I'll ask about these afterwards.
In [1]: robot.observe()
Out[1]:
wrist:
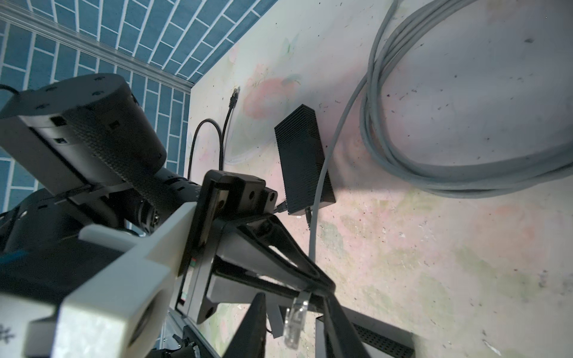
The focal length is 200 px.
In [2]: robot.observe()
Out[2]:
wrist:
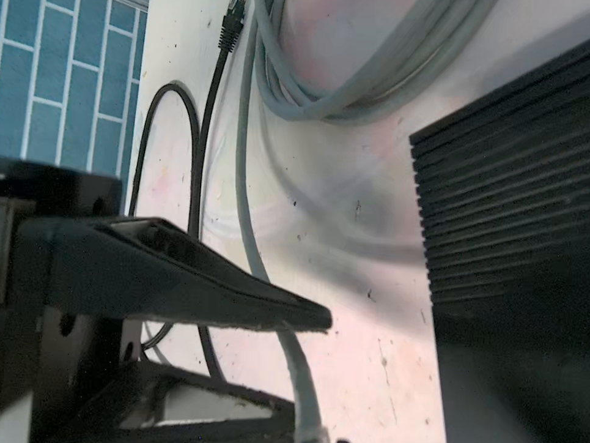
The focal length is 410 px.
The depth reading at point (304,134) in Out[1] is 28.5 cm.
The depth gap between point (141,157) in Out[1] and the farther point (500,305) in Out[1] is 2.5 cm.
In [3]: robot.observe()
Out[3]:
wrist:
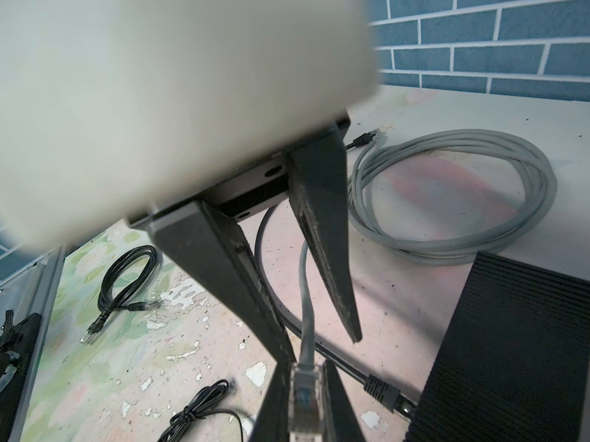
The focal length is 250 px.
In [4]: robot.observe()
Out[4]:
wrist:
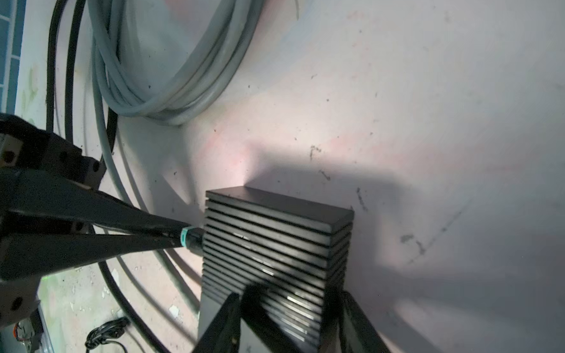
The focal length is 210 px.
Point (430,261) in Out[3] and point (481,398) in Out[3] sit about 11.1 cm from each other.
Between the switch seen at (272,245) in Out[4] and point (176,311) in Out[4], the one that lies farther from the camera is point (176,311) in Out[4].
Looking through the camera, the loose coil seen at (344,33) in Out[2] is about 21.0 cm away.
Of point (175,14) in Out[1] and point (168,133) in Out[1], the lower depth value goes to point (175,14) in Out[1].
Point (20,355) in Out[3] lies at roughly 34.4 cm from the camera.
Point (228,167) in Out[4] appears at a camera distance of 13.2 cm.
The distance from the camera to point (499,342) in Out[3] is 14.7 cm.
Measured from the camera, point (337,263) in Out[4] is 8.3 cm away.
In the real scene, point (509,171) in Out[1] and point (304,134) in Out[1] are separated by 20.7 cm, point to point.
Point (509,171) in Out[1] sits 16.1 cm from the camera.
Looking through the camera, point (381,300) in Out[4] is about 9.0 cm away.
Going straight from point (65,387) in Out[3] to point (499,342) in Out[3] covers 43.6 cm.
